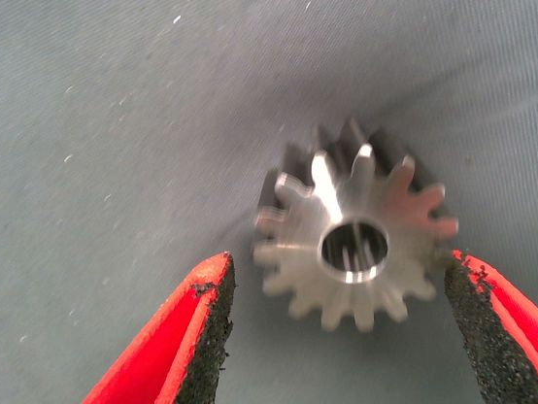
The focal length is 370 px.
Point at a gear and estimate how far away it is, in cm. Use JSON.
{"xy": [365, 223], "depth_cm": 8.7}
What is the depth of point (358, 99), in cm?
11.0
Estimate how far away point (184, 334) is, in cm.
6.8
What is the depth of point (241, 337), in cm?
14.2
